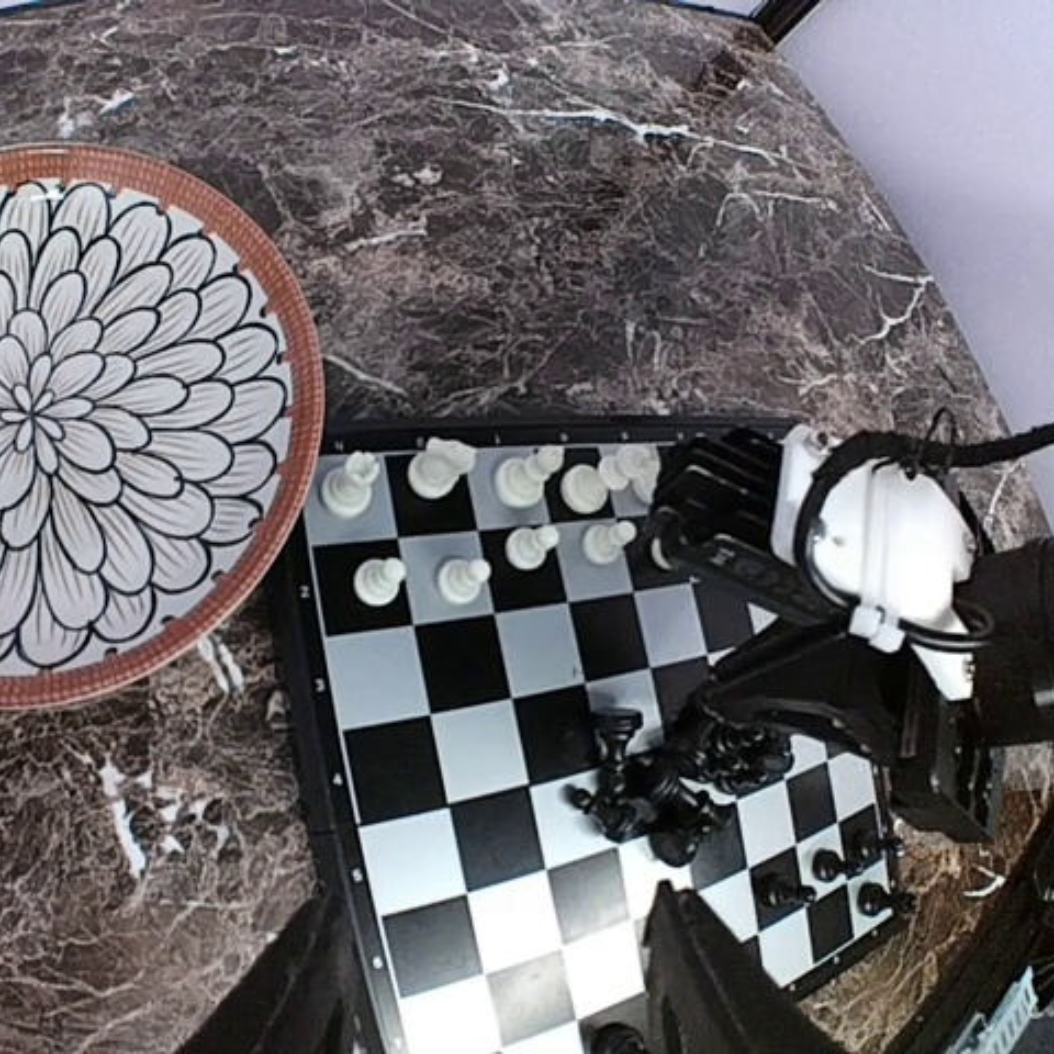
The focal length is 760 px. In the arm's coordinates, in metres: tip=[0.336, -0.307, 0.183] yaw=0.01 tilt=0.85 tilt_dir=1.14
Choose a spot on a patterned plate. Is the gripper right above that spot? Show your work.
Patterned plate: at (60, 394)
Where the gripper would land: (286, 839)
Error right in the image: about -0.094 m
Error up in the image: about 0.147 m
Image right, in the arm's axes = (cos(yaw), sin(yaw)) = (cos(0.01), sin(0.01)) = (1.000, 0.010)
Image up, in the arm's axes = (-sin(yaw), cos(yaw)) = (-0.010, 1.000)
Move = error right * image right + error up * image up = -0.094 * (1.000, 0.010) + 0.147 * (-0.010, 1.000) = (-0.095, 0.146) m
New position = tip + move = (0.336, -0.307) + (-0.095, 0.146) = (0.241, -0.161) m
Distance to move = sqrt((-0.095)^2 + 0.146^2) = 0.174 m
Lined up (within 0.02 m)? 0.174 >= 0.02, so no
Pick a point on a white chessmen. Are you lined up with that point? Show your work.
White chessmen: at (519, 481)
Where the gripper would land: (286, 839)
Error right in the image: about 0.078 m
Error up in the image: about 0.131 m
Image right, in the arm's axes = (cos(yaw), sin(yaw)) = (cos(0.01), sin(0.01)) = (1.000, 0.010)
Image up, in the arm's axes = (-sin(yaw), cos(yaw)) = (-0.010, 1.000)
Move = error right * image right + error up * image up = 0.078 * (1.000, 0.010) + 0.131 * (-0.010, 1.000) = (0.077, 0.132) m
New position = tip + move = (0.336, -0.307) + (0.077, 0.132) = (0.413, -0.175) m
Distance to move = sqrt(0.077^2 + 0.132^2) = 0.153 m
Lined up (within 0.02 m)? 0.153 >= 0.02, so no
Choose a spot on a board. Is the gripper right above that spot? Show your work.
Board: at (442, 714)
Where the gripper would land: (286, 839)
Error right in the image: about 0.050 m
Error up in the image: about 0.044 m
Image right, in the arm's axes = (cos(yaw), sin(yaw)) = (cos(0.01), sin(0.01)) = (1.000, 0.010)
Image up, in the arm's axes = (-sin(yaw), cos(yaw)) = (-0.010, 1.000)
Move = error right * image right + error up * image up = 0.050 * (1.000, 0.010) + 0.044 * (-0.010, 1.000) = (0.050, 0.044) m
New position = tip + move = (0.336, -0.307) + (0.050, 0.044) = (0.386, -0.263) m
Distance to move = sqrt(0.050^2 + 0.044^2) = 0.067 m
Lined up (within 0.02 m)? 0.067 >= 0.02, so no
